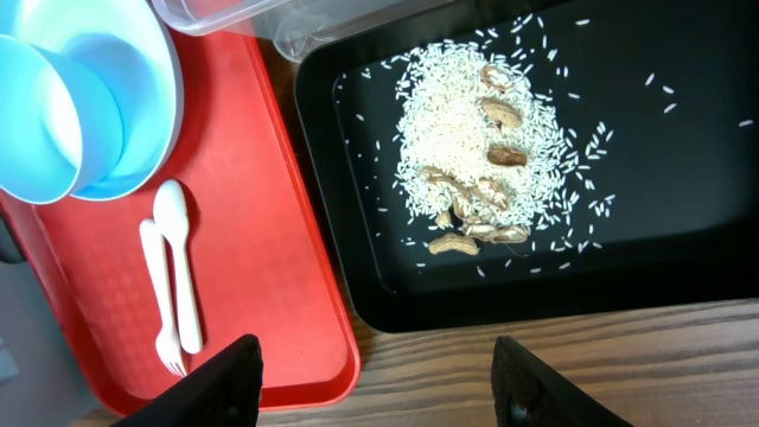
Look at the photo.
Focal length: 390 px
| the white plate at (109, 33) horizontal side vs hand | left |
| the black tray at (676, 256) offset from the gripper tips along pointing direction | 13.3 cm |
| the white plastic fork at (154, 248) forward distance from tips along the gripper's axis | 21.2 cm |
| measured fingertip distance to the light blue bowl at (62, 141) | 36.7 cm |
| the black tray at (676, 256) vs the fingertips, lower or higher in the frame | higher |
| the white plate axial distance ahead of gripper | 24.6 cm |
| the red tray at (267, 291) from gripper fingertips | 24.2 cm |
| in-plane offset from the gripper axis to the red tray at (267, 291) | left by 9.1 cm, down by 12.0 cm |
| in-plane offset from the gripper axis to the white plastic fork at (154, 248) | left by 19.1 cm, down by 9.3 cm |
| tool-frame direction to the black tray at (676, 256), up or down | down |
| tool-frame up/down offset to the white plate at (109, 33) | up by 7.4 cm |
